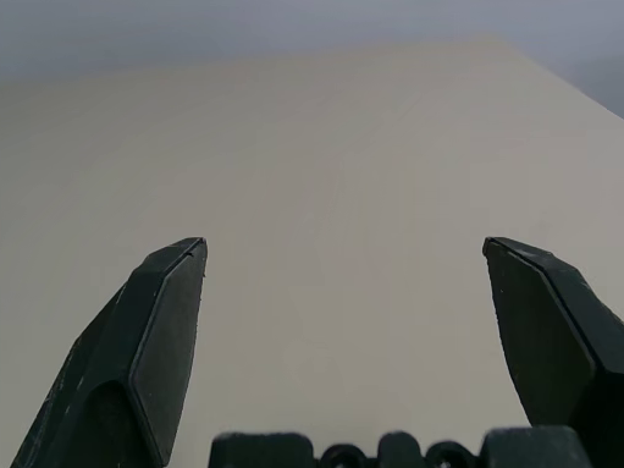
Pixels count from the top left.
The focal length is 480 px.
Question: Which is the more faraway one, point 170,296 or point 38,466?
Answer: point 170,296

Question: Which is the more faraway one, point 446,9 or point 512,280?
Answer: point 446,9

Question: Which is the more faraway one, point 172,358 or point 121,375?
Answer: point 172,358

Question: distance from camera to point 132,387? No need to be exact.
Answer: 8 cm

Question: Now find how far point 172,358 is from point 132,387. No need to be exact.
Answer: 2 cm

